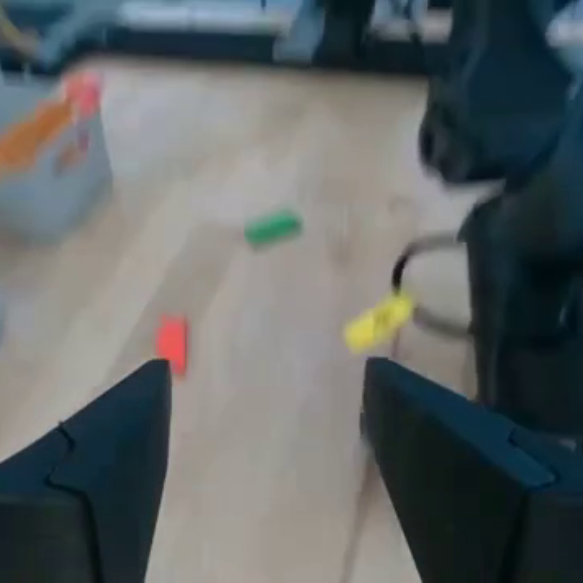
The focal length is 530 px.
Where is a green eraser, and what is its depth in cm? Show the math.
Position in the image: (277, 225)
Opposite edges: (247, 236), (298, 219)
Apparent span = √((298 − 247)² + (236 − 219)²) = 54 px
Physical span ≈ 4.8 cm
Depth = focal length × physical span / apparent span = 530 × 4.8 / 54 = 47.1 cm
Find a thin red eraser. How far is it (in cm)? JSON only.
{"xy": [172, 336], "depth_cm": 39.2}
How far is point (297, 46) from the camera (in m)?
0.647
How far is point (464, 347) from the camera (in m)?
0.366
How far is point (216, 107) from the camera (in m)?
0.616
